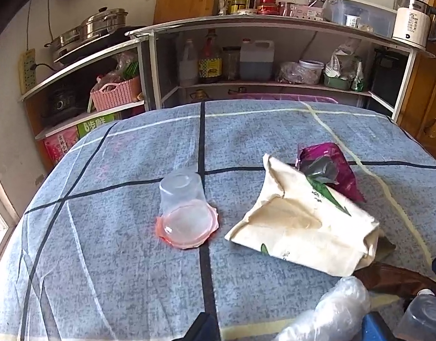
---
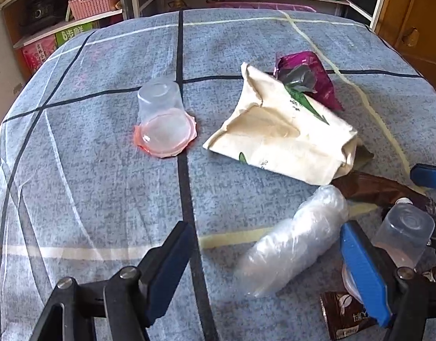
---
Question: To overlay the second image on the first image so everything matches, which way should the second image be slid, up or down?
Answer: down

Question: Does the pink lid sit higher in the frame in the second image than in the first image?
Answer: yes

